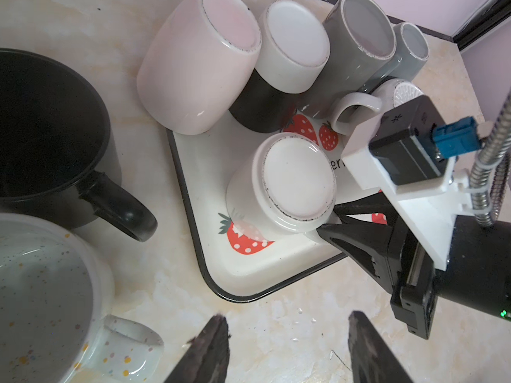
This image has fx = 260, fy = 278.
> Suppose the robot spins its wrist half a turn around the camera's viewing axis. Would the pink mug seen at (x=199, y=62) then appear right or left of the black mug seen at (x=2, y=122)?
left
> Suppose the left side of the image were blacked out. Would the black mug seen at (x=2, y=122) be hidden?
yes
